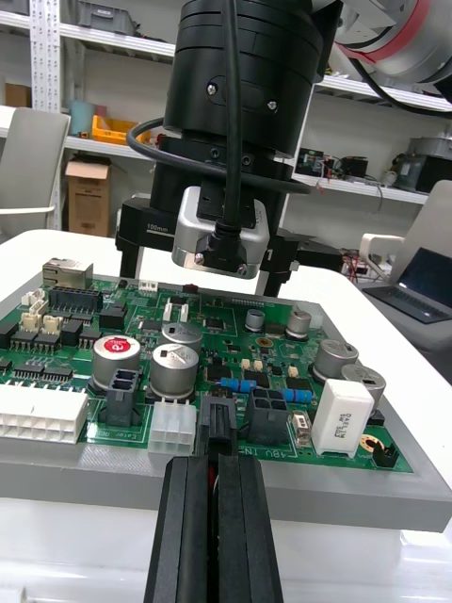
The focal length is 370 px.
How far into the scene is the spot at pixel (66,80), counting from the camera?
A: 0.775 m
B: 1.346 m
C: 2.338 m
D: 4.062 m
C: 2.338 m
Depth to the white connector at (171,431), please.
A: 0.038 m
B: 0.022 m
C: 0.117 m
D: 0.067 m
C: 0.117 m
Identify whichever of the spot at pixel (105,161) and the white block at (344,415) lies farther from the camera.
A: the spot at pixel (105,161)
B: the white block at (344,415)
A: the spot at pixel (105,161)
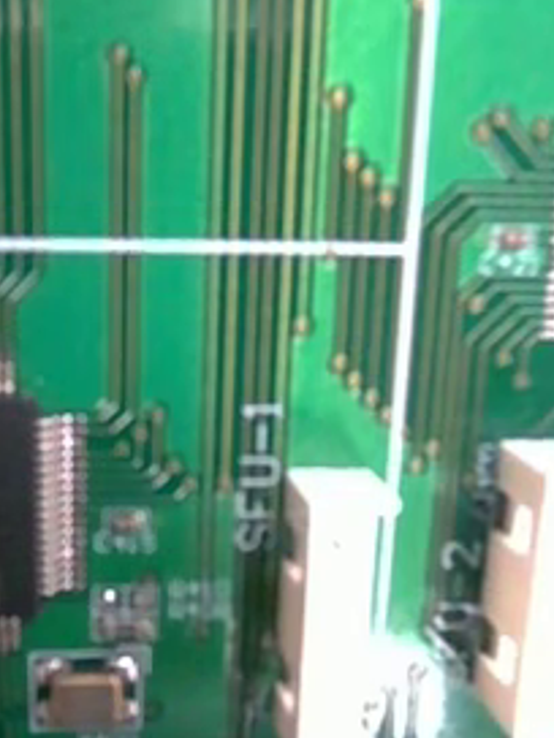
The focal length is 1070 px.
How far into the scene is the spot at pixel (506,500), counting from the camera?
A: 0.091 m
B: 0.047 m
B: 0.047 m
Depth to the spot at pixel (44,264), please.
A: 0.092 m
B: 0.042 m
B: 0.042 m
